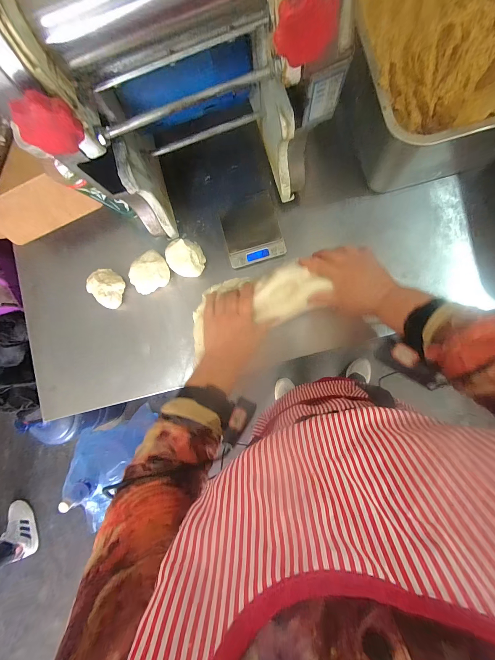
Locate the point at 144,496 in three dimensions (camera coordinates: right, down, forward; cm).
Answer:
(-10.7, 17.2, 27.3)

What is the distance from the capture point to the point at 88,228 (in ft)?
1.798

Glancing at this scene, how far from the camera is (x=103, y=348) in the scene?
53.1 centimetres

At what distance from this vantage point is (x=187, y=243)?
1.541 feet

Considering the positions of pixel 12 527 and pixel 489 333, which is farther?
pixel 12 527

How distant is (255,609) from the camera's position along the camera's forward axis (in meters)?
0.144

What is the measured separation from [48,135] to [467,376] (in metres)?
0.449

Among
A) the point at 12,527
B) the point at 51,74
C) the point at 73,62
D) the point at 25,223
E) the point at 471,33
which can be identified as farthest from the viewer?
the point at 12,527

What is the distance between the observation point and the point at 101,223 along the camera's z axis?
545 millimetres

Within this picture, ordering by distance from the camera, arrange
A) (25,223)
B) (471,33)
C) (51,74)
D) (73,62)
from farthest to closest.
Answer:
(25,223) > (471,33) > (73,62) > (51,74)

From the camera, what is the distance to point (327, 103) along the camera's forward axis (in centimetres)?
29.5

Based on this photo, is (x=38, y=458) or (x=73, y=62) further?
(x=38, y=458)

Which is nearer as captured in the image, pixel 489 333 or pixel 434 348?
pixel 489 333

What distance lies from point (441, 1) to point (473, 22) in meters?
0.055

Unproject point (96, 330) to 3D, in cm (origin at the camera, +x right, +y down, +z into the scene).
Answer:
(-30.9, 0.0, 53.8)

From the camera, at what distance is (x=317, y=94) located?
28.1cm

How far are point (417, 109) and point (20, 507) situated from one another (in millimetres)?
2116

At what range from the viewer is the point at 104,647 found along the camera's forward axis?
159 millimetres

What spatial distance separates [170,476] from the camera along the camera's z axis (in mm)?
294

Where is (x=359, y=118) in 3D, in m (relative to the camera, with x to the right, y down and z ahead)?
(0.185, -0.349, 0.435)

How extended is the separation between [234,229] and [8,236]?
0.438 m

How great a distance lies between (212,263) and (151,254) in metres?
0.114

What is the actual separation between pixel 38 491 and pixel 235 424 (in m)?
1.651
